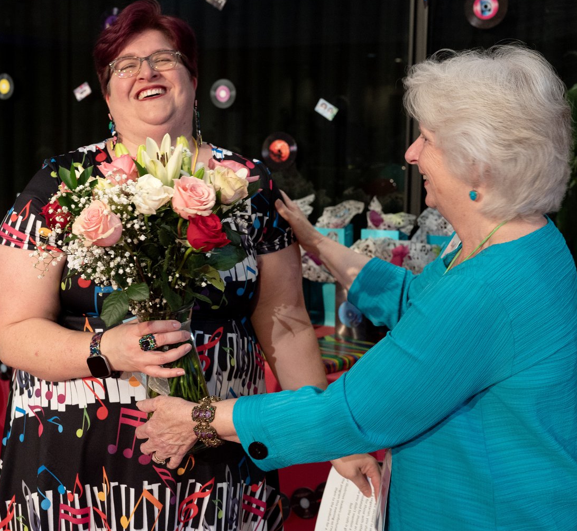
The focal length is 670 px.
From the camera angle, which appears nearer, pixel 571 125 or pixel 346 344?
pixel 571 125

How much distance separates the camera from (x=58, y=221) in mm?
1140

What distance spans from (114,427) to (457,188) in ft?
2.72

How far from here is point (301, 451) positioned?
113 centimetres

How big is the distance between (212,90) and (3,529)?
12.0 ft

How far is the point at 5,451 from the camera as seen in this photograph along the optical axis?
1431mm

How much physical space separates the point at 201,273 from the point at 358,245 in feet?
6.00

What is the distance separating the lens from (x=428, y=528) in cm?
118

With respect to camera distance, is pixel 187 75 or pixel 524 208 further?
pixel 187 75

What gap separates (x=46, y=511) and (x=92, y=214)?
69 cm

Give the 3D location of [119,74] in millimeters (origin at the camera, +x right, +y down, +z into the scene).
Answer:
(-377, -427, 1491)

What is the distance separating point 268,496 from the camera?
61.2 inches

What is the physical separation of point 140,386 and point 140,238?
403mm

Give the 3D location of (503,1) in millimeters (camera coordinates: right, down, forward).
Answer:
(1263, -1551, 3900)

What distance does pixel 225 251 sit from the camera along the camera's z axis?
121 cm

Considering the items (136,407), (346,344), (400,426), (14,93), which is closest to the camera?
(400,426)

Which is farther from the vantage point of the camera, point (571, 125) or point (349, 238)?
point (349, 238)

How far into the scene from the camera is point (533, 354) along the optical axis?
1.08 metres

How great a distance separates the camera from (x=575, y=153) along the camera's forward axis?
3.04 meters

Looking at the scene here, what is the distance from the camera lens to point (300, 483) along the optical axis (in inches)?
98.3

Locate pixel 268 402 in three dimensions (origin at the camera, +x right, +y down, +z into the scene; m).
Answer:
(-0.03, 0.24, 1.16)

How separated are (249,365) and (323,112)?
302 cm

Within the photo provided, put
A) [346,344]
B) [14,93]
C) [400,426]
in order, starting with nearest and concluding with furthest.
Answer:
[400,426] < [346,344] < [14,93]
